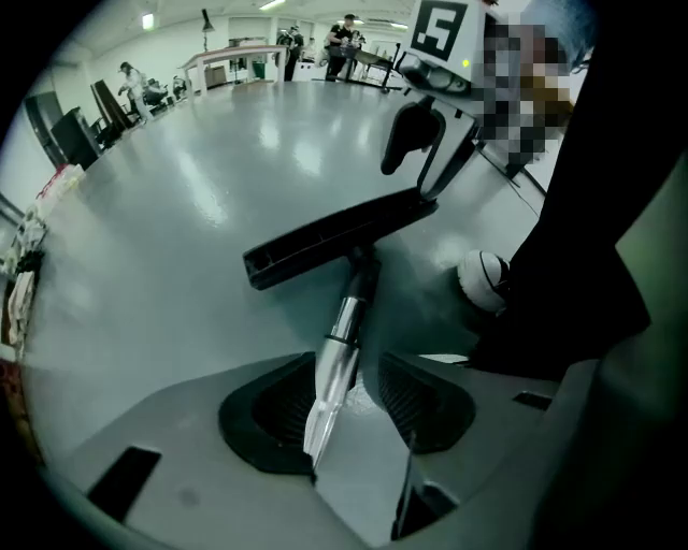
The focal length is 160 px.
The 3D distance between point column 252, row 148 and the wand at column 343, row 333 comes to 51.6 centimeters.
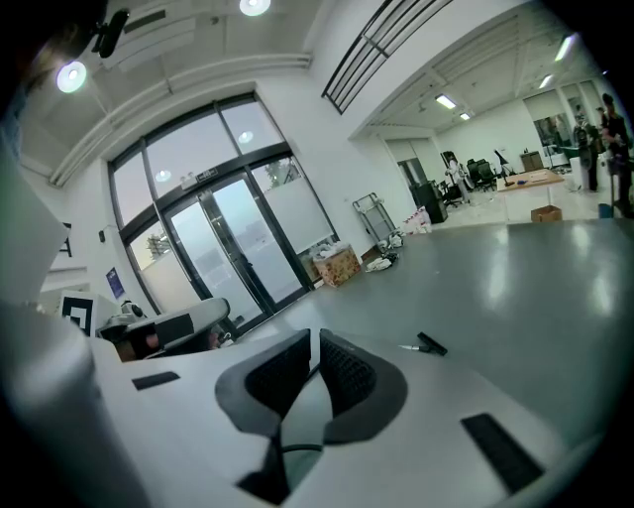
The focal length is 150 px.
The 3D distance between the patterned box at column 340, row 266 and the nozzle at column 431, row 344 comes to 171.6 centimeters.
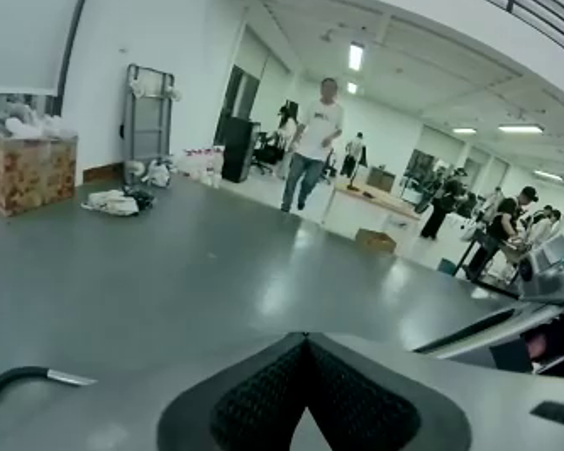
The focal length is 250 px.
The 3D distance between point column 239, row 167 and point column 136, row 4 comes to 279.6 centimeters.
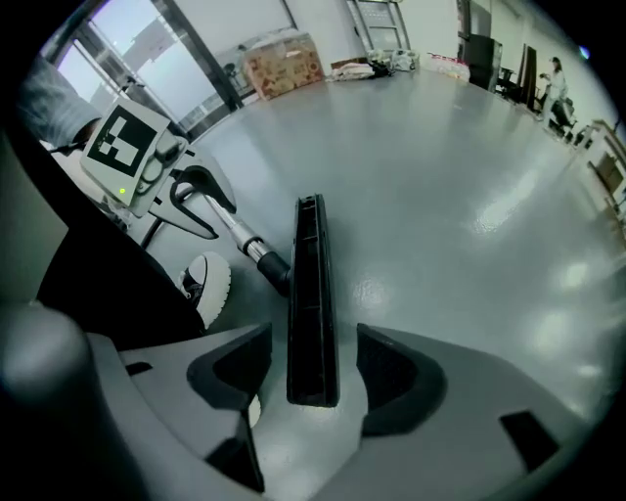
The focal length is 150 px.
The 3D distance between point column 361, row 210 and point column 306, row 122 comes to 50.8 centimeters.
